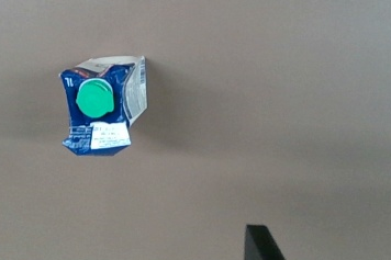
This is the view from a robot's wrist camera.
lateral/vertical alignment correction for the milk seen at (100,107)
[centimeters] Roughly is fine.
3 to the left and 1 up
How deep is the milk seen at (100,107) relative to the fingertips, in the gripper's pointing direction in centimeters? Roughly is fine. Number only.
21
